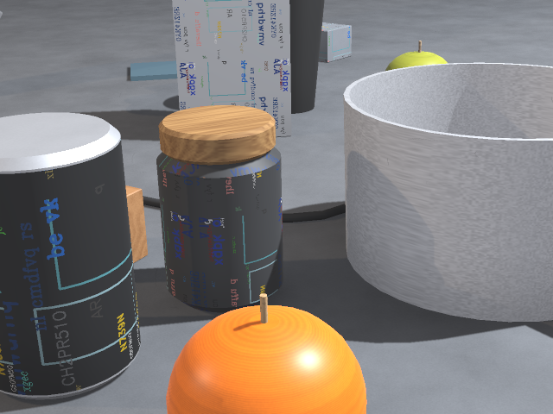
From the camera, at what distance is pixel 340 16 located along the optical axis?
4.337ft

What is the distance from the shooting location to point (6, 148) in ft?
1.036

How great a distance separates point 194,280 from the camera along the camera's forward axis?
40.3 centimetres

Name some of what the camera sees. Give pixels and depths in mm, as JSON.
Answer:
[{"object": "jar", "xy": [220, 206], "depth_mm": 385}]

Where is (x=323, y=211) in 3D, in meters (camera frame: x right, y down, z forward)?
(0.031, 0.003, 0.523)

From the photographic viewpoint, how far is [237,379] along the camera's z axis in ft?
0.840

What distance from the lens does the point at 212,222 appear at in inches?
15.28

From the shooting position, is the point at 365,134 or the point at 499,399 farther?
the point at 365,134

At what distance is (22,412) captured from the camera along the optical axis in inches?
13.29

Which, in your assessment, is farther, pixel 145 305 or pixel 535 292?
pixel 145 305

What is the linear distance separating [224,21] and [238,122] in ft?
0.940

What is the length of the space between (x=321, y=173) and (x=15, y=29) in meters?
0.839

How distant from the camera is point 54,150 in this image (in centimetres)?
31.2

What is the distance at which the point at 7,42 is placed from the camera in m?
1.162

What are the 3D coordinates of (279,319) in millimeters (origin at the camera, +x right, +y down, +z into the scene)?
(1, 39, 275)

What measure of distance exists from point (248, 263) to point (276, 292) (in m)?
0.039

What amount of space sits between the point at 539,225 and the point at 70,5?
1313 millimetres

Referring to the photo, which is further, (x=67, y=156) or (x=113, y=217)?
(x=113, y=217)
